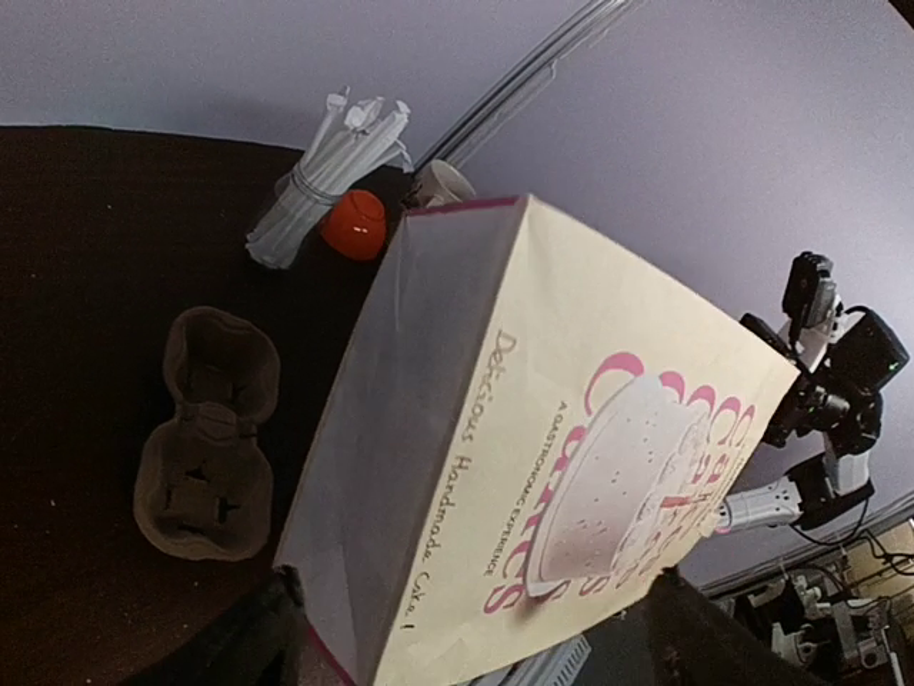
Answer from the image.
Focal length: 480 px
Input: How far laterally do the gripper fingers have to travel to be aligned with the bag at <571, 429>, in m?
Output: From here, 0.031 m to the right.
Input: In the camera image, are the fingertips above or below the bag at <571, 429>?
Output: The fingertips appear below the bag at <571, 429> in the camera image.
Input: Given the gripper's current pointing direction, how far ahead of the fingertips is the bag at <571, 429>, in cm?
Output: That'd be 6.8 cm.
